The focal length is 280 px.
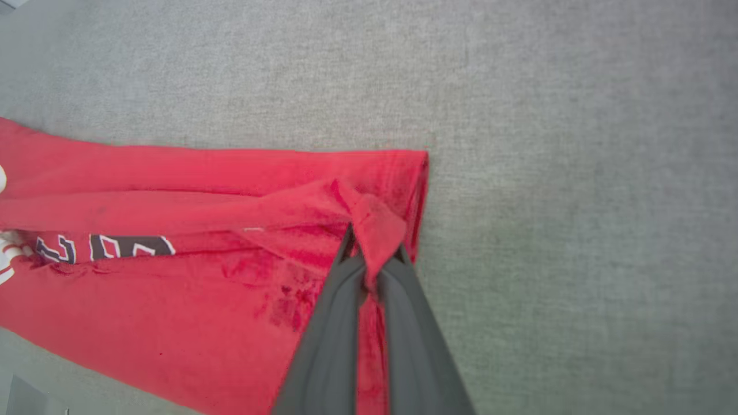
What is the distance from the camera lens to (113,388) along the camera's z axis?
176 mm

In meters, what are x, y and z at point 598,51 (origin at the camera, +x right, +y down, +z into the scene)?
(0.103, -0.068, 0.121)

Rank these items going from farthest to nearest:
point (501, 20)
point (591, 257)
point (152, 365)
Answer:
point (152, 365), point (501, 20), point (591, 257)

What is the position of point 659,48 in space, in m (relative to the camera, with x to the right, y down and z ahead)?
(0.127, -0.068, 0.114)

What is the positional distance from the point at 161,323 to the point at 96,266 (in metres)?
0.076

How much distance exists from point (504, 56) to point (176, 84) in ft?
0.680

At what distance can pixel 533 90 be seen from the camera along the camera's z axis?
12.5cm

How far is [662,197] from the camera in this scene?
10.6 cm

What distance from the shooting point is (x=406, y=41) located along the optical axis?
147mm

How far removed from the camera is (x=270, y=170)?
0.498 ft

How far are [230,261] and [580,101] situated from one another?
189 millimetres

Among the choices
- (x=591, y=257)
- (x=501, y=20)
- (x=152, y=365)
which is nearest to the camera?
(x=591, y=257)

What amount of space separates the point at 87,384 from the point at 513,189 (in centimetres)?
29.7

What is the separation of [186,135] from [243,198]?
68mm

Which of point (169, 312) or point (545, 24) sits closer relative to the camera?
point (545, 24)

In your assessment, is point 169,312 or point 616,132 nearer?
point 616,132

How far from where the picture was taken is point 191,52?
0.196m

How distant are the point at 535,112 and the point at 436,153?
0.046 m

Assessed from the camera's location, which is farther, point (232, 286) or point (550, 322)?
point (232, 286)

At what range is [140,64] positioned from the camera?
0.212 metres

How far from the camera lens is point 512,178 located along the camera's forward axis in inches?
4.78

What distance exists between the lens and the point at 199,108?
0.180 meters

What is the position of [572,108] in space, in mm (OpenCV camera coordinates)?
(89, -42, 120)
